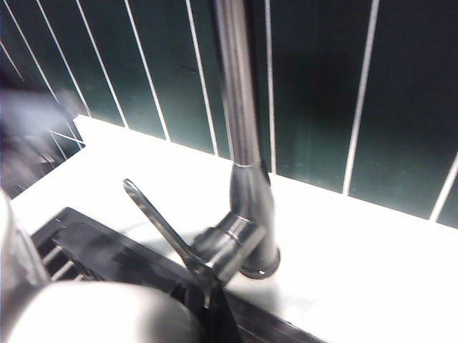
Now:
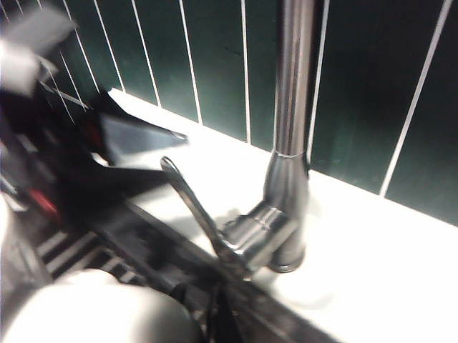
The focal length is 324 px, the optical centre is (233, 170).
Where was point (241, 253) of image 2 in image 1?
[211, 265]
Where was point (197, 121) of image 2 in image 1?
[164, 138]
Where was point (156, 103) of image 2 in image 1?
[122, 125]
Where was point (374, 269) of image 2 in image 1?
[347, 265]
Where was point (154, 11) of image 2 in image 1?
[109, 35]
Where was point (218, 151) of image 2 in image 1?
[188, 165]
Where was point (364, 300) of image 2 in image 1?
[339, 296]
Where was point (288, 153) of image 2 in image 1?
[246, 163]
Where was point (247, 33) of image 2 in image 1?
[200, 50]
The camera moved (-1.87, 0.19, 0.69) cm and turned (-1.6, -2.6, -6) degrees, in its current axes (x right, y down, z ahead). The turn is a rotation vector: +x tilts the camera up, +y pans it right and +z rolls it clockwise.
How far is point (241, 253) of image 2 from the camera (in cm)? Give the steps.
In image 1: (211, 265)
Lens distortion: small
Without the rotation = (211, 265) rotated by (1.6, 2.6, 6) degrees = (217, 253)
Parallax in x = 217 − 241 = -24 px
Pixels from centre = 217 − 233 = -16 px
Depth = (focal length × move right − pixels from centre × move ahead) ÷ parallax = (324 × (-1.87) − (-16) × 0.69) ÷ (-24) = (-605.88 − (-11.04)) ÷ (-24) = -594.84 ÷ (-24) = 24.8 cm
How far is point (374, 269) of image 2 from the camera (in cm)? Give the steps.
In image 1: (347, 265)
Lens distortion: small
Without the rotation = (347, 265) rotated by (1.6, 2.6, 6) degrees = (352, 269)
Parallax in x = 352 − 374 = -22 px
Pixels from centre = 352 − 233 = 119 px
Depth = (focal length × move right − pixels from centre × move ahead) ÷ parallax = (324 × (-1.87) − 119 × 0.69) ÷ (-22) = (-605.88 − 82.11) ÷ (-22) = -687.99 ÷ (-22) = 31.3 cm
